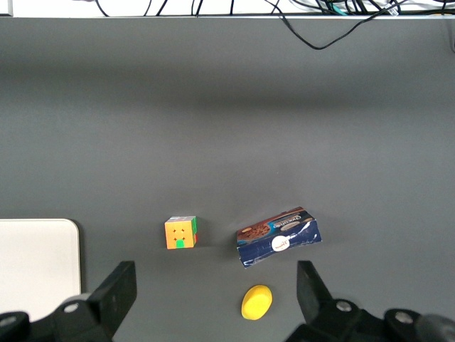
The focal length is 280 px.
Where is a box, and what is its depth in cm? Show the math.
Position in the image: (293, 228)
Edges: (237, 249), (315, 221)
Apparent size = sqrt((315 - 237)^2 + (249 - 221)^2) = 83 px
Physical size: about 15.9 cm
Depth = focal length * physical size / apparent size = 280 * 15.9 / 83 = 53.6 cm
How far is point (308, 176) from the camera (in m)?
0.628
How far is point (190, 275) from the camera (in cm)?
64.6
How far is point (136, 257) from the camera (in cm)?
64.7
